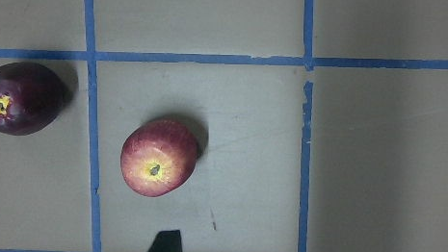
**Question:** Q: lateral offset of the red apple at (159, 152) from the end effector's fingertips.
(A) right: 13.6 cm (B) left: 13.6 cm
**Answer:** B

**Question:** Current distance from fingertips to the dark purple-maroon apple at (18, 99)?
(A) 80.9 cm (B) 37.9 cm
**Answer:** B

**Question:** How far must I push the gripper forward so the fingertips line up with the red apple at (159, 152)?
(A) 49.6 cm (B) 28.0 cm (C) 87.9 cm (D) 15.8 cm
**Answer:** B

